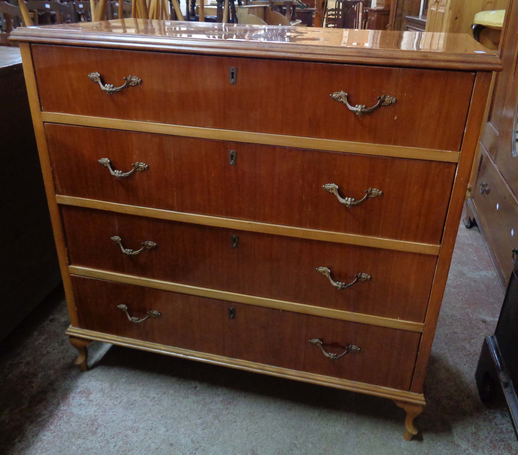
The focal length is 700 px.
(1) Which is nearer to us in this shot, the spot at pixel (410, 118) or the spot at pixel (24, 282)?
A) the spot at pixel (24, 282) B) the spot at pixel (410, 118)
Solution: B
(2) Report the depth value at the light wood trim seen at (253, 137).
A) 81 cm B) 139 cm
Solution: B
(3) Estimate the camera's range to the top drawer seen at (259, 94).
A) 135 cm B) 266 cm
Solution: A
